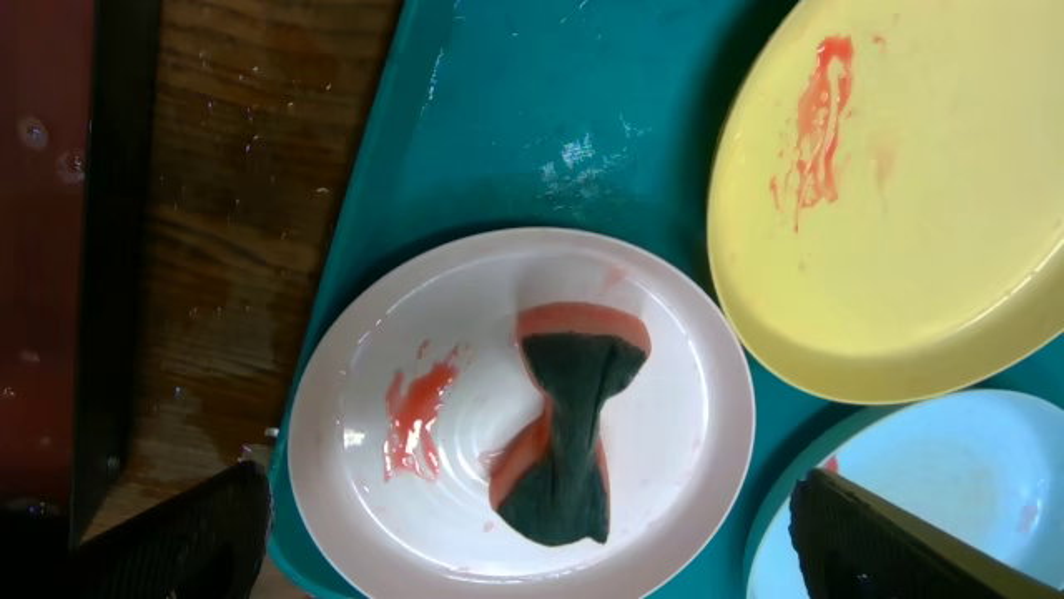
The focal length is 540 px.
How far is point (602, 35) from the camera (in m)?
0.19
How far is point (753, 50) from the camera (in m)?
0.20
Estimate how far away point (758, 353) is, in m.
0.22
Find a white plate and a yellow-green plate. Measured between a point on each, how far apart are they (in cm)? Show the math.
White plate: pixel (411, 534), depth ≈ 24.0 cm
Yellow-green plate: pixel (888, 183), depth ≈ 21.6 cm
Gap in the image plane ≈ 24.9 cm
Depth gap = 24.0 − 21.6 = 2.4 cm
Straight-line distance = √(gap in the image plane² + depth gap²) = √(24.9² + 2.4²) = 25.0 cm
